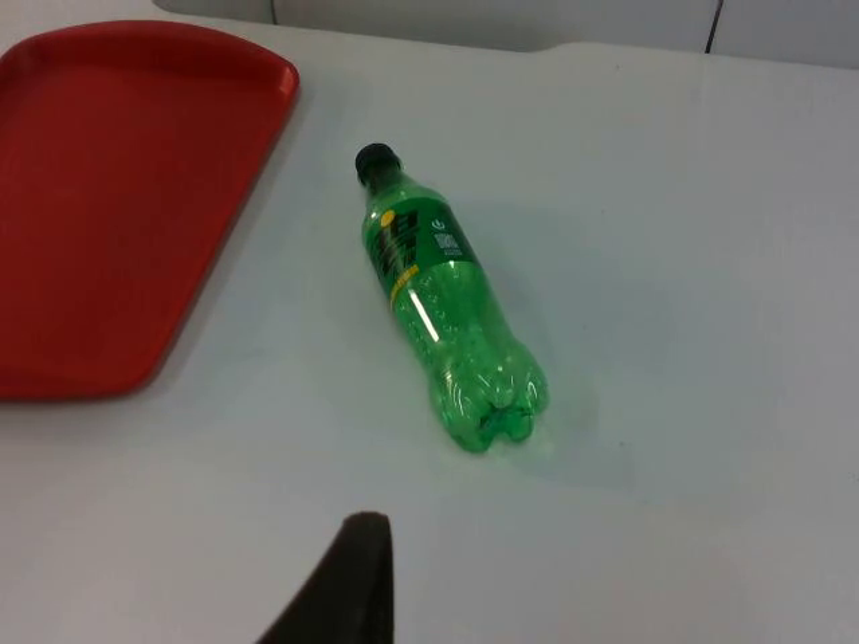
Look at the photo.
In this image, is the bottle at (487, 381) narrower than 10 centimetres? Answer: yes
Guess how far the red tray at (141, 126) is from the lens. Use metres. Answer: Close to 0.650 metres.
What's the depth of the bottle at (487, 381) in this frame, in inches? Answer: 17.2 inches.
